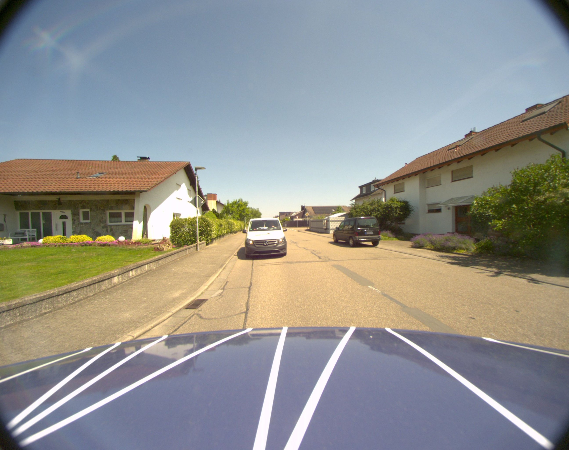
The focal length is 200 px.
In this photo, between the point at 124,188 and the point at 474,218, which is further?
the point at 124,188

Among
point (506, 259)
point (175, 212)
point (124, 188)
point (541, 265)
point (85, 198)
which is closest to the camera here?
point (541, 265)

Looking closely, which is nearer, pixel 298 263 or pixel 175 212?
pixel 298 263

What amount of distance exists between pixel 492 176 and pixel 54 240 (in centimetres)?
2576

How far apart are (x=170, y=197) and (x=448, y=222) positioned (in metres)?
22.2

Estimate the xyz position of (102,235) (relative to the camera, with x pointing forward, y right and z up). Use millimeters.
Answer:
(13720, -12550, -587)

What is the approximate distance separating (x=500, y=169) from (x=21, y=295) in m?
20.9

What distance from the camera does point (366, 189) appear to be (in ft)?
120

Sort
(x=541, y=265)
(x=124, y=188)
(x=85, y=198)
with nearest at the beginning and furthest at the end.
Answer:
1. (x=541, y=265)
2. (x=124, y=188)
3. (x=85, y=198)

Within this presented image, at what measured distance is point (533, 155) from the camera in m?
10.3

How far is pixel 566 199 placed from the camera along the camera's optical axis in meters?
4.67

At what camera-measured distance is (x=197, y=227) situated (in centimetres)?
1119

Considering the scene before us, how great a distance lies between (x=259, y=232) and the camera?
9719 millimetres

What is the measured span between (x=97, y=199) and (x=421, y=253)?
2012 centimetres

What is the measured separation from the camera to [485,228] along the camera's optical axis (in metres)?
9.18

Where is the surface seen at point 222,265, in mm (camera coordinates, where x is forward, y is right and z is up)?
(8218, -2586, -1552)

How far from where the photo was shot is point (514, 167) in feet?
36.2

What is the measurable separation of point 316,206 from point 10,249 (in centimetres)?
6282

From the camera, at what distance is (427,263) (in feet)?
26.2

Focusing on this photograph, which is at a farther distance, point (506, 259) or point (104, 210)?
point (104, 210)

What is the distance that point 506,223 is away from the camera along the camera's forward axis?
8.42 m

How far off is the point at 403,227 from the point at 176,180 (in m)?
21.6

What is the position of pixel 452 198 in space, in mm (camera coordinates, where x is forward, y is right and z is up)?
(14687, 12247, 2088)
